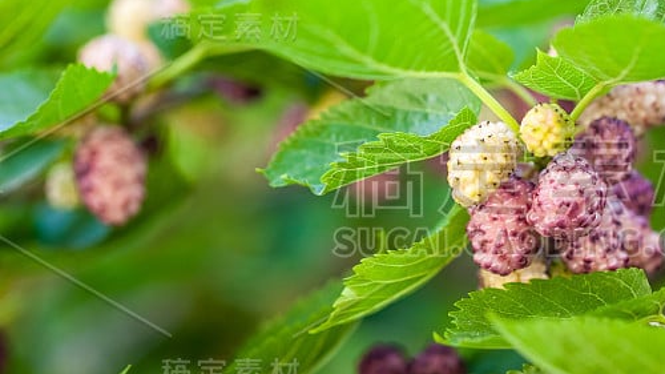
(1) The green leaf @ <379, 16> closer than 6 inches to the lens?
Solution: no
(2) The red mulberry berry @ <503, 229> closer than 27 inches to the lens?
Solution: yes
(3) The cluster of mulberries @ <553, 197> closer than 21 inches to the lens?
Solution: yes
(4) The spot at pixel <474, 317> closer than 20 inches to the lens?
Solution: yes
(5) The green foliage @ <619, 354> closer than 4 inches to the lens?
Solution: no
(6) The spot at pixel <367, 36> closer than 6 inches to the lens?
Solution: no
(7) depth from camera for the spot at pixel <572, 188>
In inches, please.
Solution: about 10.8 inches
